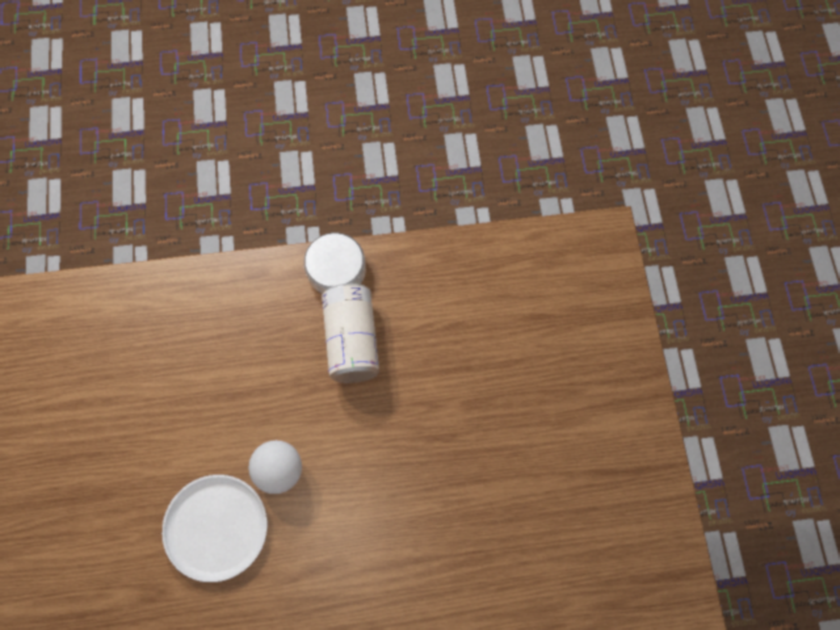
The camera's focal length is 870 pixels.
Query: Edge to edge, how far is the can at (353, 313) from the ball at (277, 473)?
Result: About 0.102 m
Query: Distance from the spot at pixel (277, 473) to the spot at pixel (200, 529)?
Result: About 0.136 m
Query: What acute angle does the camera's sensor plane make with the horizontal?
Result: About 19 deg
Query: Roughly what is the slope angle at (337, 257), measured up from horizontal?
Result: About 0 deg
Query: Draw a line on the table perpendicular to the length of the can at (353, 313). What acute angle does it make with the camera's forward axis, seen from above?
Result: About 83 deg
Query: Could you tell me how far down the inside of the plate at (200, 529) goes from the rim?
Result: About 0.011 m
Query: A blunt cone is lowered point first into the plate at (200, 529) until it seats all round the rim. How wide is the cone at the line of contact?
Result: About 0.128 m
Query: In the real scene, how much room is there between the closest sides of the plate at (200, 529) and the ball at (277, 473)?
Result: About 0.011 m
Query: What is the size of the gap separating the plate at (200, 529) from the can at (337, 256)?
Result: About 0.277 m
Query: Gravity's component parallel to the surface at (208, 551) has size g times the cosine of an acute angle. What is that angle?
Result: About 90 deg
